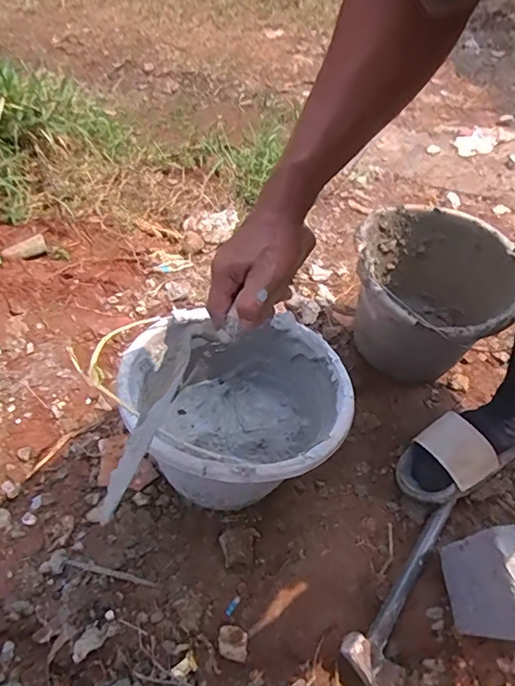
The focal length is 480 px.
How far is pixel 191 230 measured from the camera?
1043mm

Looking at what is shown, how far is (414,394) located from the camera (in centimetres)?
82.7

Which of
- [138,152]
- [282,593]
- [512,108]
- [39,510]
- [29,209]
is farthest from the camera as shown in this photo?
[512,108]

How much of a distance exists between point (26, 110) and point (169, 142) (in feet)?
1.192

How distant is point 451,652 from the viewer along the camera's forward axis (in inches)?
22.94

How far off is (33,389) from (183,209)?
1.762 ft

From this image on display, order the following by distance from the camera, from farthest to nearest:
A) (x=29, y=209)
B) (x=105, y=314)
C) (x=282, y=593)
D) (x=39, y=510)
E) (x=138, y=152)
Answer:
(x=138, y=152) > (x=29, y=209) > (x=105, y=314) > (x=39, y=510) > (x=282, y=593)

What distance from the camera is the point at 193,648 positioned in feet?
1.818

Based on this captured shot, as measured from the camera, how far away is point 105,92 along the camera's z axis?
147.8 cm

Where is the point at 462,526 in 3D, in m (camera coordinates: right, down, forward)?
(0.288, 0.258, 0.674)

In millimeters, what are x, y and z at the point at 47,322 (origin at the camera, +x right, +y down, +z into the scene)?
(-357, -35, 818)

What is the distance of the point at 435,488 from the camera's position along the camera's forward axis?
2.254 feet

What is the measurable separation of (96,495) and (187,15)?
185.3 cm

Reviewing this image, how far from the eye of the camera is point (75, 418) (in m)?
0.747

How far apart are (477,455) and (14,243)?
94.2 centimetres

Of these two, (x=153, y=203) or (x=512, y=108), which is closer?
(x=153, y=203)

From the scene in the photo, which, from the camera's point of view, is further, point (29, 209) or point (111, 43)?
point (111, 43)

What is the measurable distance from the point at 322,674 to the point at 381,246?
653 mm

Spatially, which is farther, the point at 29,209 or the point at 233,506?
the point at 29,209

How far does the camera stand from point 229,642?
1.852ft

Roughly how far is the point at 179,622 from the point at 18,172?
95.6 cm

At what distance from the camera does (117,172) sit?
1.169 m

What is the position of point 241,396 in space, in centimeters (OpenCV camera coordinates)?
(-2.4, 8.3, 73.5)
